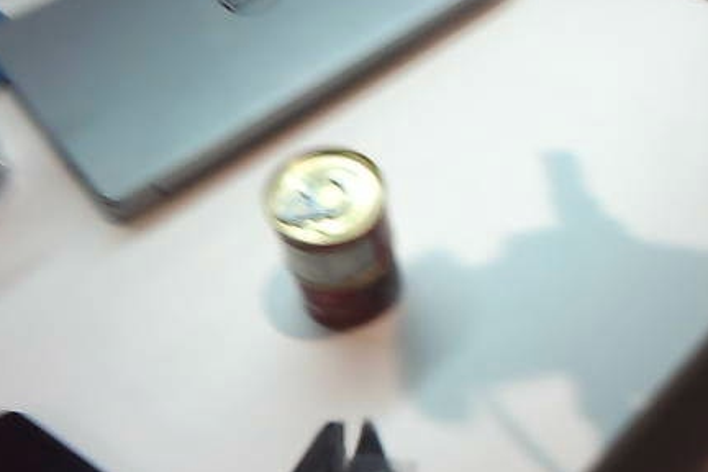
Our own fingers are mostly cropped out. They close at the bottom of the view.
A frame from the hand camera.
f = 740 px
what's the side-to-side gap from the fingers to the can at pixel (x=326, y=197) 1.4 inches to the left
How far forward of the tool tip is the laptop at pixel (x=151, y=71), along the tool axis? Around 15.0 inches
In the left-right direction, how far is the laptop at pixel (x=151, y=71) from the fingers? 6.7 inches to the left
the depth at the can at pixel (x=326, y=197)? Around 13.1 inches
